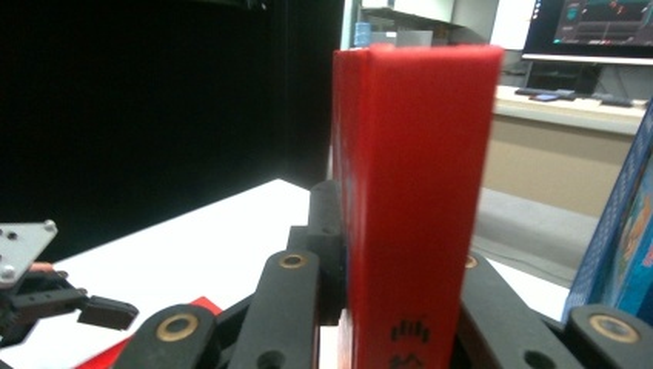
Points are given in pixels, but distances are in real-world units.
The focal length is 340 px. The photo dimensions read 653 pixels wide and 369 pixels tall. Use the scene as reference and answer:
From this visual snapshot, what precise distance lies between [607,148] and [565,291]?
3.779ft

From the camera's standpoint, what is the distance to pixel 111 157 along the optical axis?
1.075 metres

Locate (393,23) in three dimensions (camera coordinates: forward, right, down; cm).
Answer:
(457.3, 92.4, -220.8)

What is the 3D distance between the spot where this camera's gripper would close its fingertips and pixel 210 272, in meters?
0.354

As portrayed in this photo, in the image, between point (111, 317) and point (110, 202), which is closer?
point (111, 317)

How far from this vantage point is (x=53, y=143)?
939 millimetres

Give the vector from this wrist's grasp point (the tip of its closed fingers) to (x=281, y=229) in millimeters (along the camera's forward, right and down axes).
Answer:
(403, -78, 63)

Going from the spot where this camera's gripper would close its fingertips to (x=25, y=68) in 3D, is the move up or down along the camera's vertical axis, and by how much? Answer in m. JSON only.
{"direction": "up", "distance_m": 0.305}

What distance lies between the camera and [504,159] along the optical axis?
4.868 ft

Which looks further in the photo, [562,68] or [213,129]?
[562,68]

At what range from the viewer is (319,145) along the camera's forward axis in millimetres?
1601

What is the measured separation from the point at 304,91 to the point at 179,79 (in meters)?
0.544

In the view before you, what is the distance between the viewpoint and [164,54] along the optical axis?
113.5cm

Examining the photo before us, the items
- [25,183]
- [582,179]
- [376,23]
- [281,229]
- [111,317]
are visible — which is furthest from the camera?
[376,23]

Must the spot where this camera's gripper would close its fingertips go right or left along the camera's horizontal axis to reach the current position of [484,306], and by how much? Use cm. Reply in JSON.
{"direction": "right", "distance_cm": 1.9}

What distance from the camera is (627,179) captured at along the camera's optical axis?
280mm

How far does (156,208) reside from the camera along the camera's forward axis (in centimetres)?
125.9

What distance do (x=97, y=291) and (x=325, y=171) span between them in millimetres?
1308

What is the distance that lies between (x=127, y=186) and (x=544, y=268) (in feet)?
5.991

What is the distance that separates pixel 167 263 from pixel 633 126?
1.511m

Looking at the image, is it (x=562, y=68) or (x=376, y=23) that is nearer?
(x=562, y=68)

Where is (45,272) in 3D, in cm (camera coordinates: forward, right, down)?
(25.6, -21.6, 6.8)

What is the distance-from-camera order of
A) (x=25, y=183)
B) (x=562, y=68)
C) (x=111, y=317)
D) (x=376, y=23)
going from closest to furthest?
(x=111, y=317)
(x=25, y=183)
(x=562, y=68)
(x=376, y=23)

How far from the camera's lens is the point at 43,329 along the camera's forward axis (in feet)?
1.062

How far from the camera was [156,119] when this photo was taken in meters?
1.169

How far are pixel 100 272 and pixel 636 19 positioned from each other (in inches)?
78.77

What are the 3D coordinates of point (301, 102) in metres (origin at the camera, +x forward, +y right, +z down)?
(1.560, -0.116, -0.384)
